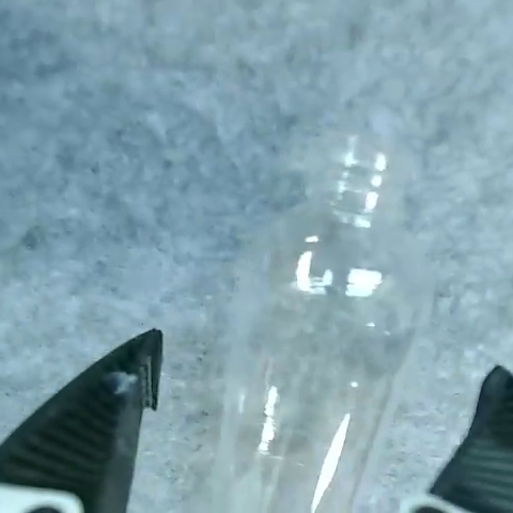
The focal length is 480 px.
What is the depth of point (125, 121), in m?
0.116
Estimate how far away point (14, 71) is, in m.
0.112
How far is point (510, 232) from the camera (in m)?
0.123
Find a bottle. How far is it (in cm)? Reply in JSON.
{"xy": [328, 305], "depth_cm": 13.5}
